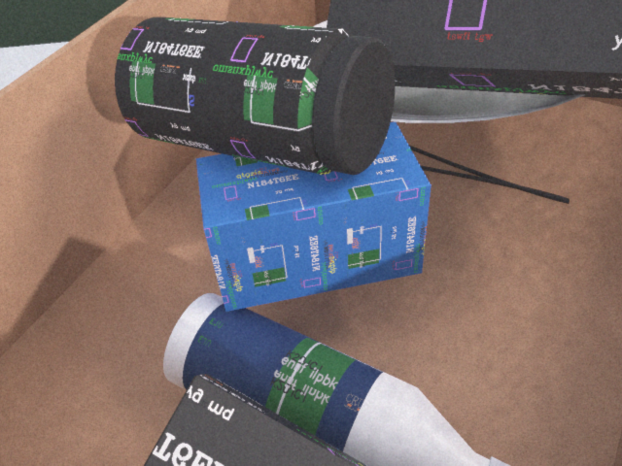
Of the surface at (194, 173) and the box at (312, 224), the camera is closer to the box at (312, 224).
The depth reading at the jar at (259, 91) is 0.30 meters.
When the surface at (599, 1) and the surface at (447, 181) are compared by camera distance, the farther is the surface at (447, 181).
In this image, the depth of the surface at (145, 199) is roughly 0.51 meters.
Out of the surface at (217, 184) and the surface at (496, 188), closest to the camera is the surface at (217, 184).
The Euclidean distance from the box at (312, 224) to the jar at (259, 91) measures 0.08 meters.
